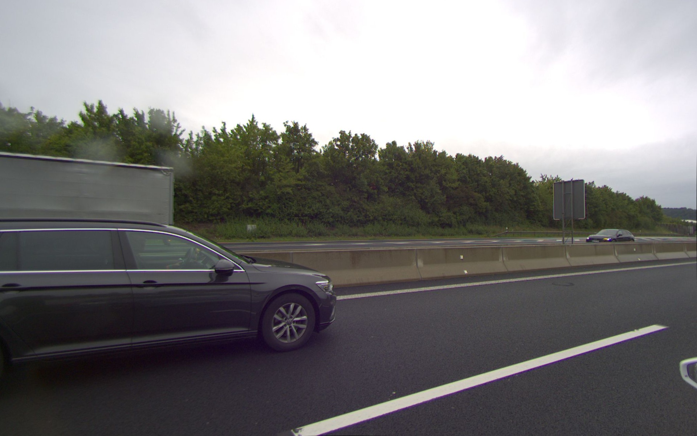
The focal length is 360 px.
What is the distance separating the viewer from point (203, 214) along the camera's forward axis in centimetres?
1797

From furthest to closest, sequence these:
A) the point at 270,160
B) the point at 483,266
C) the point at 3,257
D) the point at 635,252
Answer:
1. the point at 270,160
2. the point at 635,252
3. the point at 483,266
4. the point at 3,257

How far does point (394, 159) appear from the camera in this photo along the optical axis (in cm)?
4853

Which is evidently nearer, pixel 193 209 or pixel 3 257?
pixel 3 257

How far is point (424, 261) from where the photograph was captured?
9.76m

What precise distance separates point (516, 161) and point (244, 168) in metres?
51.1

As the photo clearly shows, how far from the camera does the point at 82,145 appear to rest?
2626 centimetres

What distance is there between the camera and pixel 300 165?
36717mm

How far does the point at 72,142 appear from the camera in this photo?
85.3 ft

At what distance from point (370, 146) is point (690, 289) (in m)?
37.7

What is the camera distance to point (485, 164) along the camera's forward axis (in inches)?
2443

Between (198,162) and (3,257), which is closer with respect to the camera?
(3,257)

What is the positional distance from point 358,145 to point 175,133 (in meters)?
19.6

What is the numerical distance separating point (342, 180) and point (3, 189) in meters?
37.2

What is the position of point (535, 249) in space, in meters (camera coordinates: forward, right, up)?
(12.22, 6.30, -0.96)

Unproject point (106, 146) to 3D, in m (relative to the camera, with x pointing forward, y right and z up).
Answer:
(27.61, -18.89, 5.47)

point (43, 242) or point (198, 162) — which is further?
point (198, 162)

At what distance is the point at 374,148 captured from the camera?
44.2 meters

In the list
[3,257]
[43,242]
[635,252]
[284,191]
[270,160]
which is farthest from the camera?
[270,160]

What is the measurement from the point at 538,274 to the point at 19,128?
116ft

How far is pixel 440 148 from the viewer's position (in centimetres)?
5225

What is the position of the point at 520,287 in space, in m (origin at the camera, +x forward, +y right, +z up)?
(8.23, 3.91, -1.48)

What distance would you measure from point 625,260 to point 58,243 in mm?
17935
